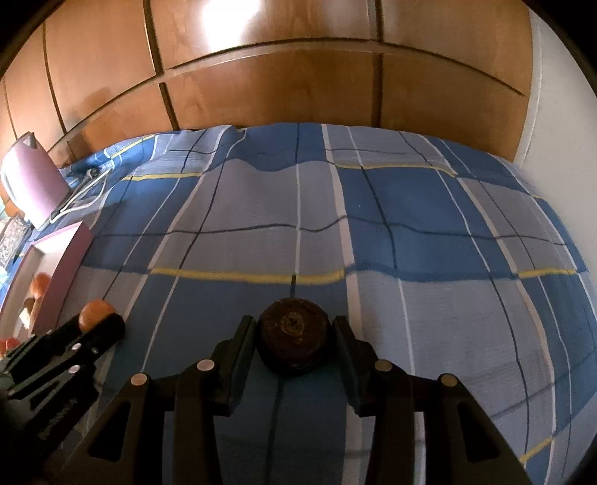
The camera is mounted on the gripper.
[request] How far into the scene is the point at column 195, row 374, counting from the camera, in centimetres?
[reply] 6.8
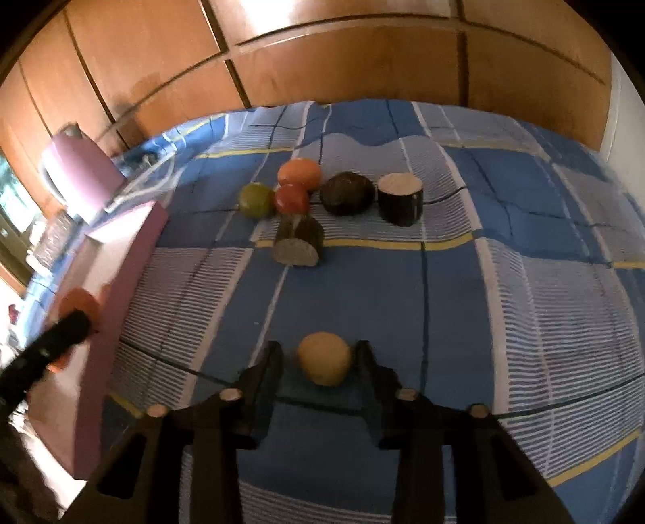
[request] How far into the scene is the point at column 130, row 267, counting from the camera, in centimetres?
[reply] 18.7
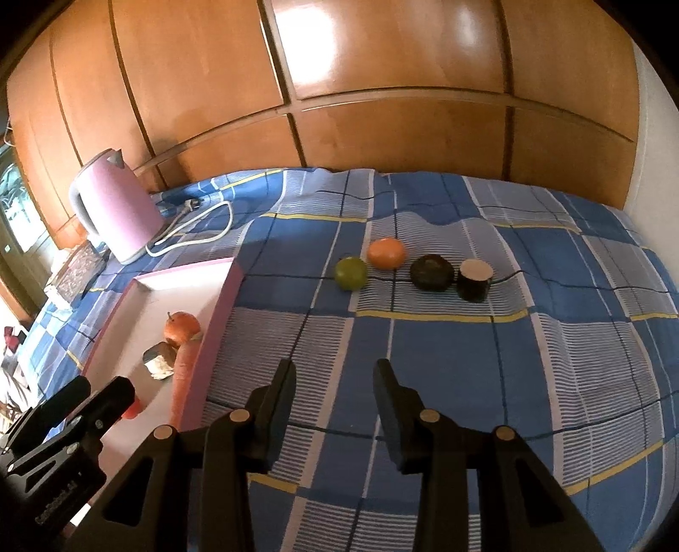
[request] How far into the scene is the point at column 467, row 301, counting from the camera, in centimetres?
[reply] 21.9
